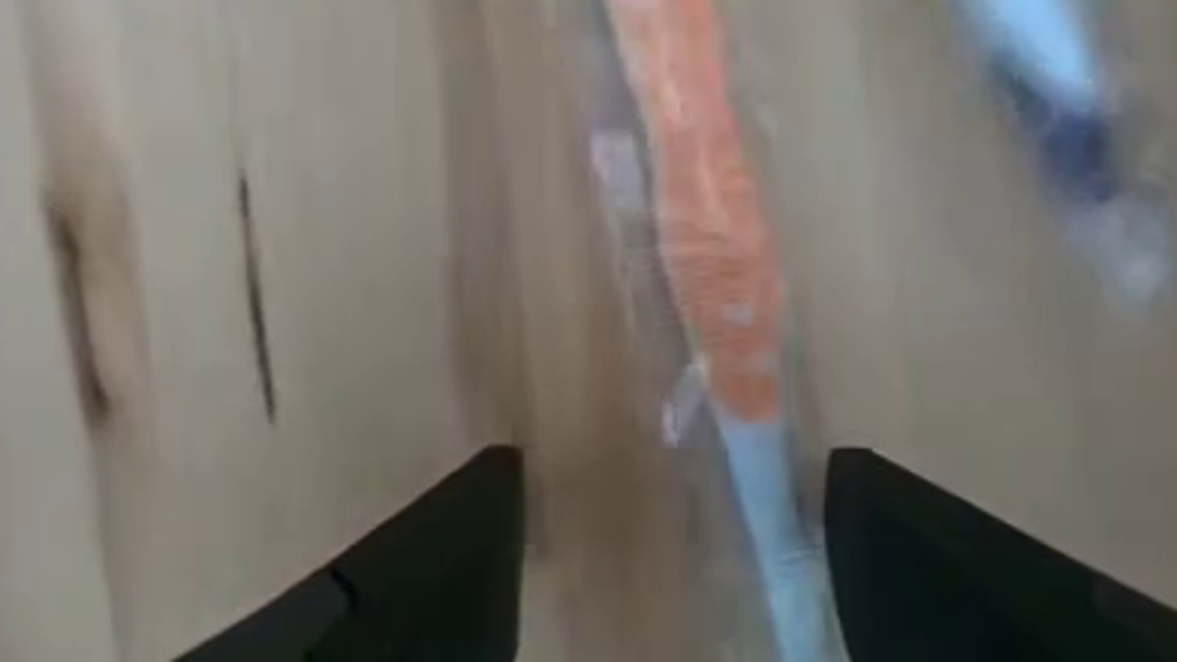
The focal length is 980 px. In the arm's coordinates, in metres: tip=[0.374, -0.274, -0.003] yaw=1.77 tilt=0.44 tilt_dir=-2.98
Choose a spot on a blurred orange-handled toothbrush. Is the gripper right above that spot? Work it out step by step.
Blurred orange-handled toothbrush: at (708, 347)
Spot straight below the gripper: (673, 483)
Gap right in the image ≈ 0.004 m
Gap up in the image ≈ 0.016 m
Image right, in the arm's axes = (cos(yaw), sin(yaw)) = (cos(1.77), sin(1.77)) = (-0.198, 0.980)
Image up, in the arm's axes = (-sin(yaw), cos(yaw)) = (-0.980, -0.198)
Move = gap right * image right + gap up * image up = 0.004 * (-0.198, 0.980) + 0.016 * (-0.980, -0.198) = (-0.016, 0.001) m
Goal = tip + move = (0.374, -0.274) + (-0.016, 0.001) = (0.358, -0.273) m
Distance to move = sqrt((-0.016)^2 + 0.001^2) = 0.016 m
Lined up (within 0.02 m)? 0.016 < 0.02, so yes
